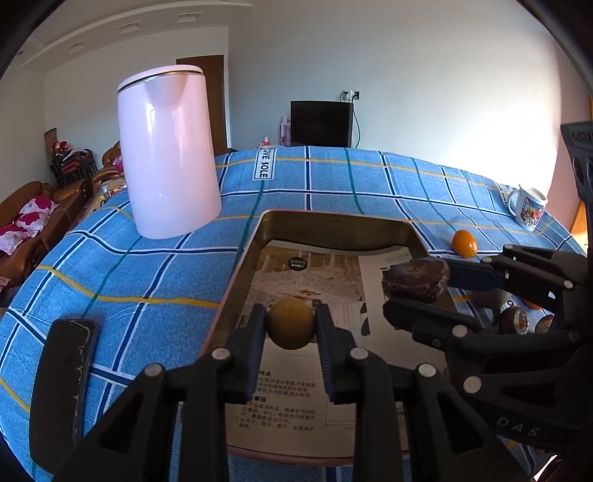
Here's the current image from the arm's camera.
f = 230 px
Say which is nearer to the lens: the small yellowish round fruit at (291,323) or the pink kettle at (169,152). the small yellowish round fruit
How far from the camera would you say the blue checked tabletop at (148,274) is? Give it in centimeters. approx. 20.2 centimeters
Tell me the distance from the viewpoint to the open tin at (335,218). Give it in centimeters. approx. 21.5 centimeters
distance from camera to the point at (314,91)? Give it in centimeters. approx. 173.8 centimeters
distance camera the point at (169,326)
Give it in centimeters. approx. 15.5 centimeters
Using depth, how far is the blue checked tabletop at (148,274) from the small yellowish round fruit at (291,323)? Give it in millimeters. approx. 177 millimeters
